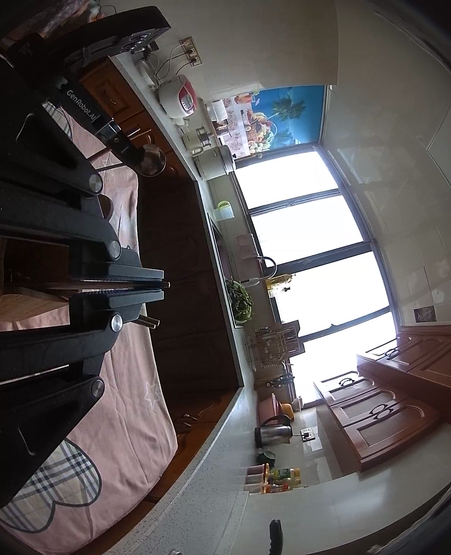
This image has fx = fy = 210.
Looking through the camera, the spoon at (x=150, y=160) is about 6.9in away.
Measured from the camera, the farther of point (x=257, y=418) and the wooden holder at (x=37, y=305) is point (x=257, y=418).
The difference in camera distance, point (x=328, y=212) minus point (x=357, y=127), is 29.8in.
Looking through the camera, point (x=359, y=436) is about 21.6in away.
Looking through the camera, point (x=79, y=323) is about 2.6in away.
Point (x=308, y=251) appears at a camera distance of 75.1in.
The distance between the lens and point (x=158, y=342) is 51.0in.
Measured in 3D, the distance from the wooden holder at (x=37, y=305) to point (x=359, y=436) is 41.8in.
